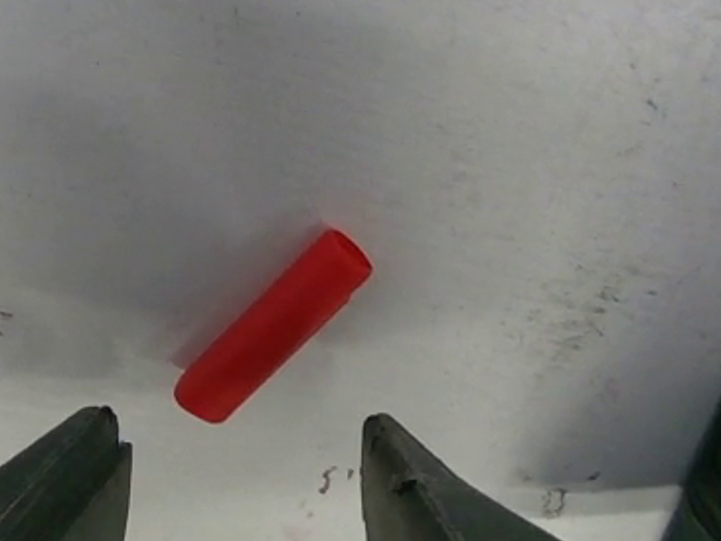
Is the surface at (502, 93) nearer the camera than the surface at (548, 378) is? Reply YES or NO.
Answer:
YES
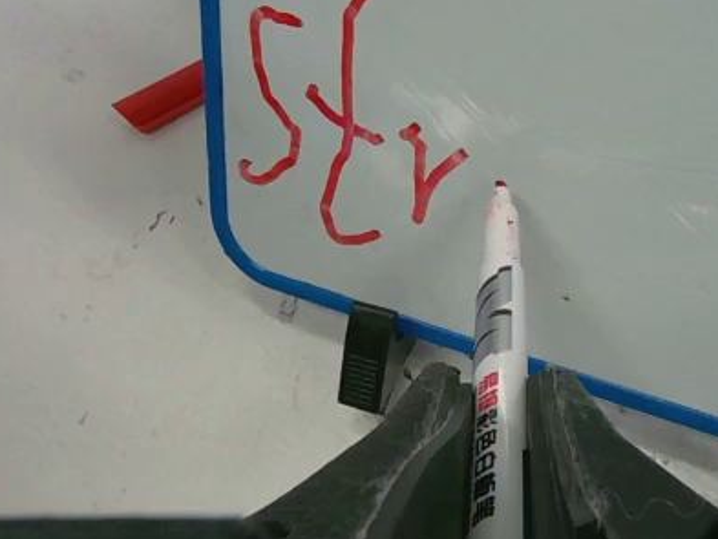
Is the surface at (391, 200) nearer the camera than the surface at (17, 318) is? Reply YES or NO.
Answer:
YES
